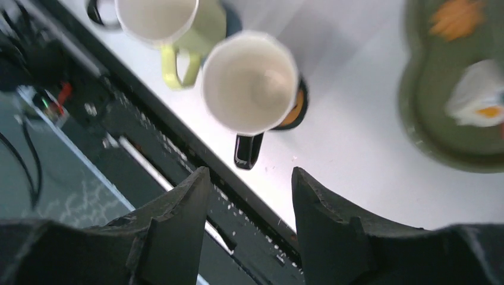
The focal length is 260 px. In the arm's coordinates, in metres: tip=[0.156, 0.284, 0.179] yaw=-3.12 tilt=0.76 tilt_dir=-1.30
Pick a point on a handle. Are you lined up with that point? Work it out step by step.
Handle: at (247, 146)
Going straight down, the gripper lands at: (285, 132)
Offset right in the image ~ -0.024 m
Offset up in the image ~ -0.001 m
Image right, in the arm's axes = (cos(yaw), sin(yaw)) = (cos(-3.12), sin(-3.12)) = (-1.000, -0.022)
Image up, in the arm's axes = (-sin(yaw), cos(yaw)) = (0.022, -1.000)
Move = offset right * image right + offset up * image up = -0.024 * (-1.000, -0.022) + (-0.001) * (0.022, -1.000) = (0.024, 0.002) m
New position = tip + move = (0.156, 0.284) + (0.024, 0.002) = (0.180, 0.286) m
Distance to move = sqrt(0.024**2 + 0.002**2) = 0.024 m
Lined up (within 0.02 m)? 0.024 >= 0.02, so no
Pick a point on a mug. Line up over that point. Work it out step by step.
Mug: at (177, 25)
Going straight down, the gripper lands at: (285, 132)
Offset right in the image ~ -0.091 m
Offset up in the image ~ 0.109 m
Image right, in the arm's axes = (cos(yaw), sin(yaw)) = (cos(-3.12), sin(-3.12)) = (-1.000, -0.022)
Image up, in the arm's axes = (-sin(yaw), cos(yaw)) = (0.022, -1.000)
Move = offset right * image right + offset up * image up = -0.091 * (-1.000, -0.022) + 0.109 * (0.022, -1.000) = (0.093, -0.107) m
New position = tip + move = (0.156, 0.284) + (0.093, -0.107) = (0.249, 0.177) m
Distance to move = sqrt(0.093**2 + (-0.107)**2) = 0.142 m
Lined up already (within 0.02 m)? 0.142 >= 0.02, so no
